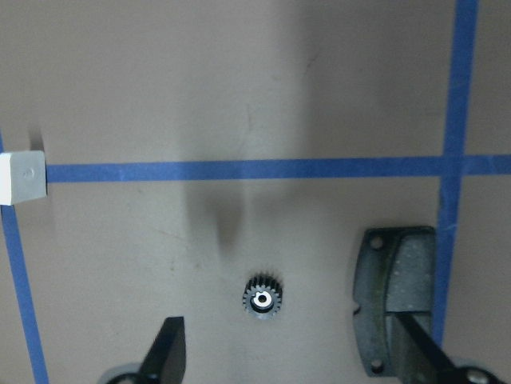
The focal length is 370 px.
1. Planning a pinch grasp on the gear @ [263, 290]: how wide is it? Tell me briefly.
Around 2.3 cm, I'd say.
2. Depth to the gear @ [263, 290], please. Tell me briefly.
Roughly 21.1 cm from the viewpoint.
